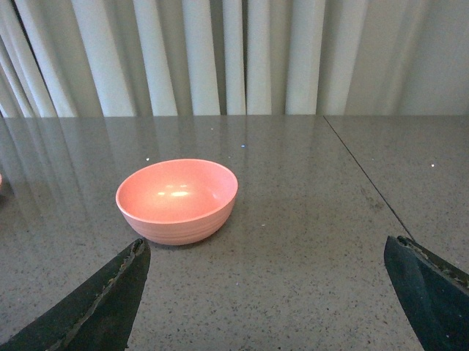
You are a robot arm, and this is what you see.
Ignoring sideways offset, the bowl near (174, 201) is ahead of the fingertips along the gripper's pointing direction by 24.5 centimeters.
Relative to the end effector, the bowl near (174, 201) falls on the left.
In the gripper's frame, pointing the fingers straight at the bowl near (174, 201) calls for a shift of 8.9 centimeters to the left and 15.1 centimeters down.
